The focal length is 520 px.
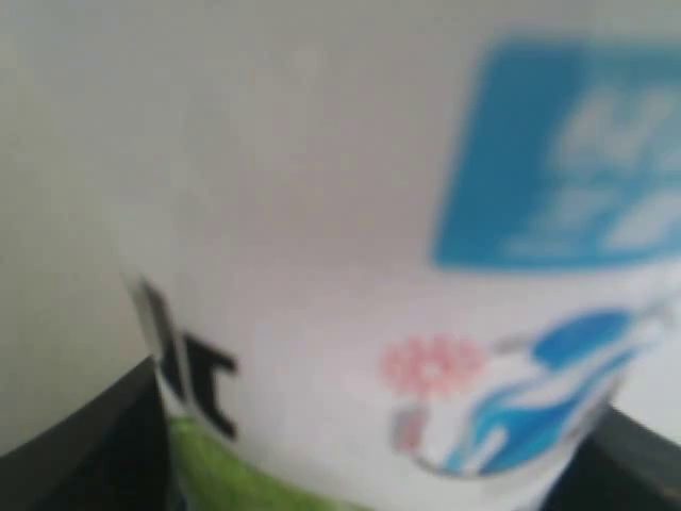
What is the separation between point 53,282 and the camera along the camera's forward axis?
0.161 metres

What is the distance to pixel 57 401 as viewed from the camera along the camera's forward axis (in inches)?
5.40

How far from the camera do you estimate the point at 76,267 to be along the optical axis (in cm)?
16.6

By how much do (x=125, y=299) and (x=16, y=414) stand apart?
4.1cm

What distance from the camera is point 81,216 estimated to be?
0.181m

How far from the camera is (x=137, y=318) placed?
158 millimetres

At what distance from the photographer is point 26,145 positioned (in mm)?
200

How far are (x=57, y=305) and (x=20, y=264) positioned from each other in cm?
2.0

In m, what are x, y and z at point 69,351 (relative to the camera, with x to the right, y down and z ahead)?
(-0.075, 0.032, 0.147)

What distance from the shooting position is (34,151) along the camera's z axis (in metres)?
0.199

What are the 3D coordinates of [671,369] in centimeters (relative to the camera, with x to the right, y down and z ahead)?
(11.5, 4.7, 18.3)

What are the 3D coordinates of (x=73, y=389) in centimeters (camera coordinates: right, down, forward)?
(-7.0, 4.1, 14.0)

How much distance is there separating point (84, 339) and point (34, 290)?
0.078ft

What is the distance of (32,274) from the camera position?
16.2 centimetres

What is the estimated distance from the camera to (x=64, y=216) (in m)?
0.180
